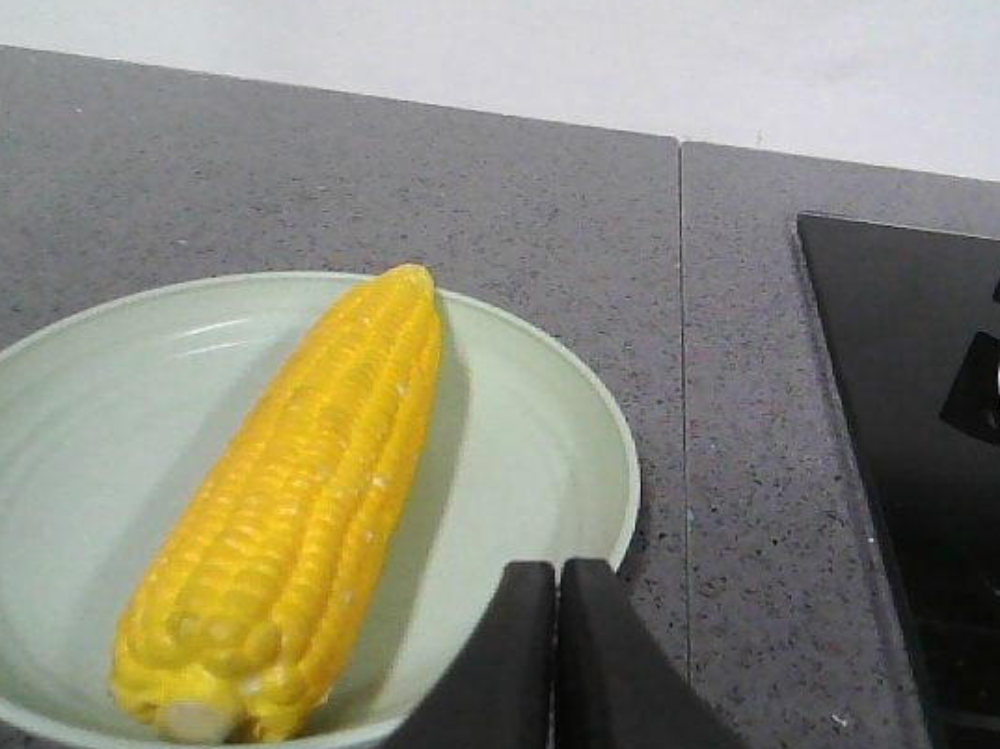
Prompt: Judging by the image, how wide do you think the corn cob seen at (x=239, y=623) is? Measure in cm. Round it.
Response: 5

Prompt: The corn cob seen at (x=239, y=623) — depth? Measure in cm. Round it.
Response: 19

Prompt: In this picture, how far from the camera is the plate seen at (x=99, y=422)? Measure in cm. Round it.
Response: 29

